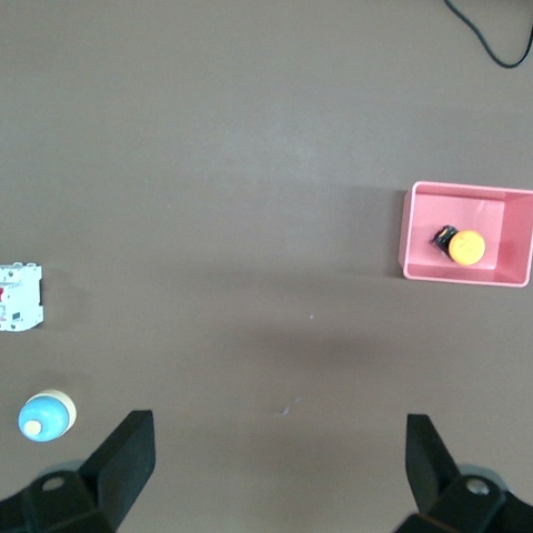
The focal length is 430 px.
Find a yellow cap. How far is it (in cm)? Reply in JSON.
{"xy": [466, 249], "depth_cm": 46.8}
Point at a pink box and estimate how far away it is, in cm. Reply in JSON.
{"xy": [503, 213], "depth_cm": 54.3}
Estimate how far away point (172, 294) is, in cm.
55.5
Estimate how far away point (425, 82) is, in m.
0.52
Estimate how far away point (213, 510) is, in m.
0.60
